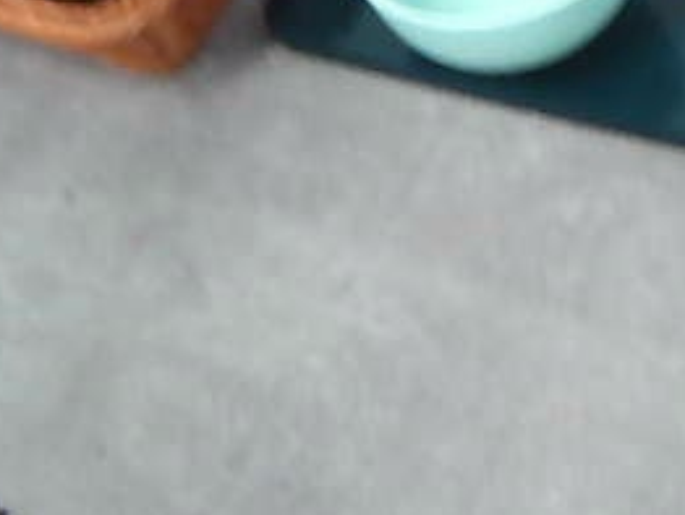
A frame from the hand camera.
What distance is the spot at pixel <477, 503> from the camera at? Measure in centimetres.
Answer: 38.4 cm
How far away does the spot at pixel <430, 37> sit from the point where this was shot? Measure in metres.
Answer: 0.432 m
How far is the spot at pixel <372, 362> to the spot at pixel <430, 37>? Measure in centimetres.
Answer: 12.1 cm
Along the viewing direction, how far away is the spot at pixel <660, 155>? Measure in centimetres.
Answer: 43.0 cm
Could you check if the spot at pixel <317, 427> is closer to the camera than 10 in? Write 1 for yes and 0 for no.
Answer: 0
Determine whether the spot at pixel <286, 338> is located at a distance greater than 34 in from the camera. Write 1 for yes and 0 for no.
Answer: 0
